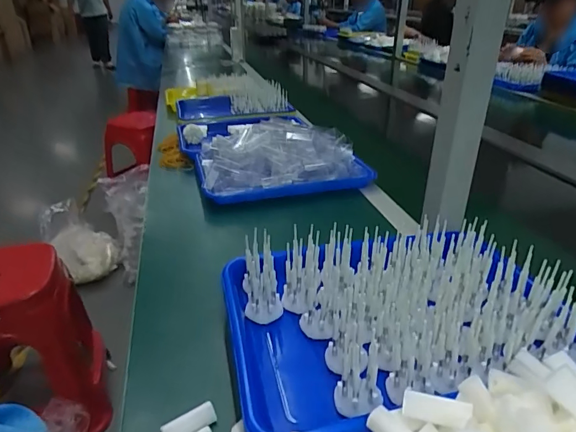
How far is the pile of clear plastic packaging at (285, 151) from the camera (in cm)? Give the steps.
Opposite edges: (202, 162), (350, 142)
Real span ≈ 29.8 cm
Span in the image = sqrt((350 - 202)^2 + (162 - 142)^2) = 149 px
Focal length ≈ 430 px
Distance = focal length * real span / span in the image = 430 * 29.8 / 149 = 86.0 cm
